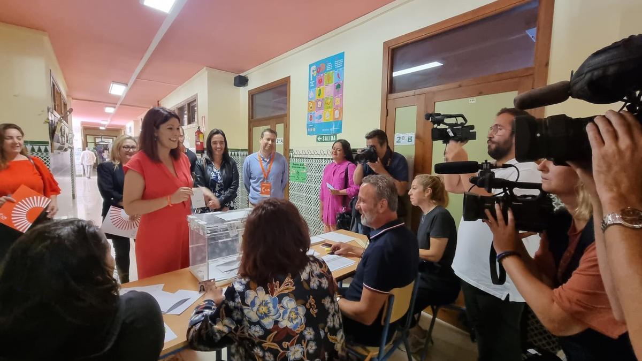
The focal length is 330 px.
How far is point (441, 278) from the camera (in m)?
2.18
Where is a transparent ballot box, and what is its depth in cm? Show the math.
Position in the image: (215, 243)
Edge pixels: (205, 280), (224, 212)
Size in pixels = sqrt((224 - 205)^2 + (280 - 212)^2) = 71 px
Actual size ≈ 38.2 cm
Depth = focal length * actual size / size in pixels = 330 * 38.2 / 71 = 177.5 cm
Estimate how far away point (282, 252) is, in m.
1.23
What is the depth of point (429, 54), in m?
2.83
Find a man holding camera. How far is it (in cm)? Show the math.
Position in the image: (383, 164)
Edge pixels: (365, 135), (405, 214)
Size in pixels = sqrt((405 - 365)^2 + (214 - 135)^2) = 89 px
Actual size ≈ 77.9 cm
Depth = focal length * actual size / size in pixels = 330 * 77.9 / 89 = 288.8 cm
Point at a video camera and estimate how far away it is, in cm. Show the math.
Position in the image: (519, 205)
Edge pixels: (434, 165), (550, 219)
Size in pixels = sqrt((550 - 434)^2 + (219 - 165)^2) = 128 px
Actual size ≈ 44.4 cm
Depth = focal length * actual size / size in pixels = 330 * 44.4 / 128 = 114.5 cm
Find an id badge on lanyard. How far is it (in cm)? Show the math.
Position in the image: (266, 174)
Edge pixels: (265, 196), (272, 153)
Size in pixels = sqrt((272 - 265)^2 + (196 - 153)^2) = 44 px
Actual size ≈ 43.6 cm
Depth = focal length * actual size / size in pixels = 330 * 43.6 / 44 = 327.0 cm
